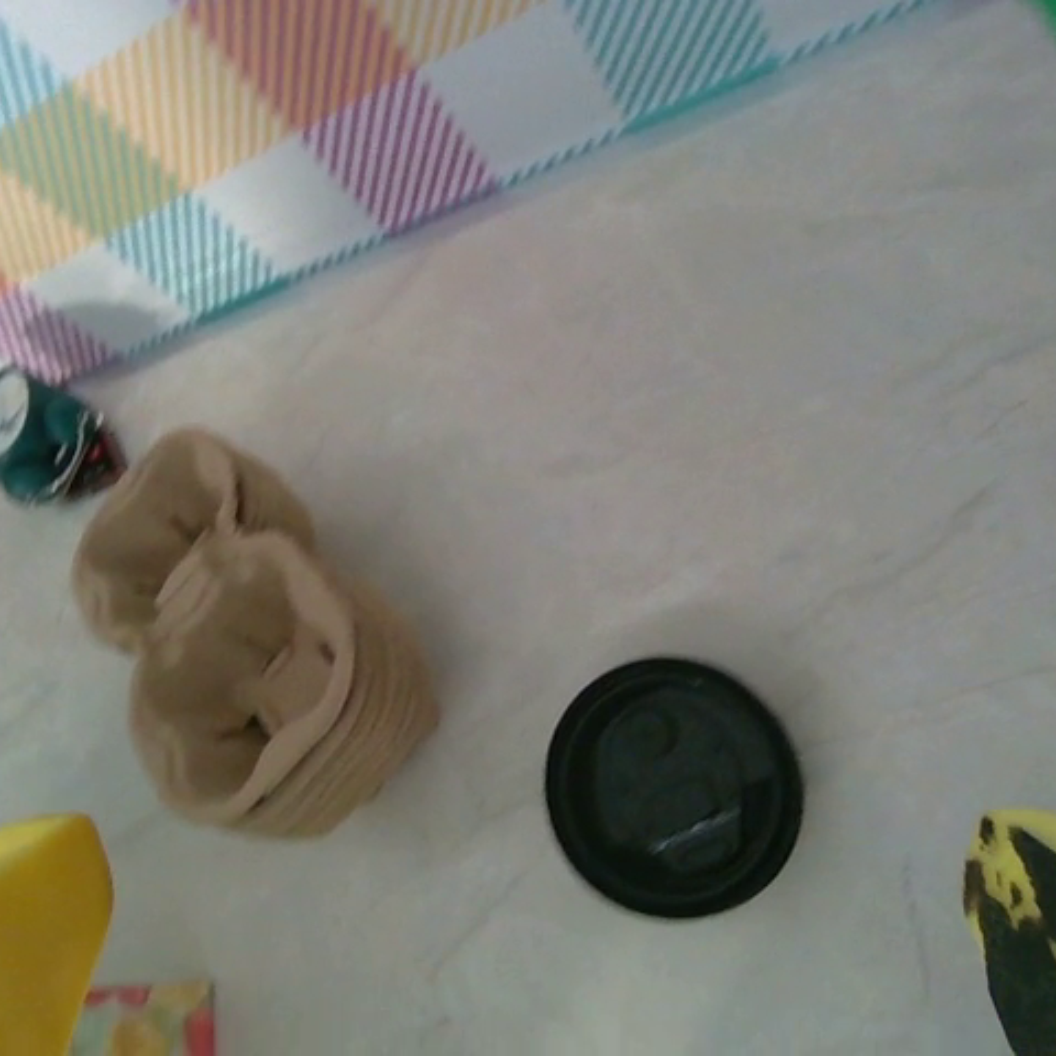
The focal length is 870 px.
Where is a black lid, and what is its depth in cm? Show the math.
Position in the image: (674, 786)
Endpoints: (546, 787), (801, 787)
Span in the image = 801 − 546 = 255 px
Actual span ≈ 9.1 cm
Distance from the camera = focal length × actual span ÷ span in the image = 870 × 9.1 ÷ 255 = 31.0 cm
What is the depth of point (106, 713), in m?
0.519
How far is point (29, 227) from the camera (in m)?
0.575
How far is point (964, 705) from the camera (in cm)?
30.1
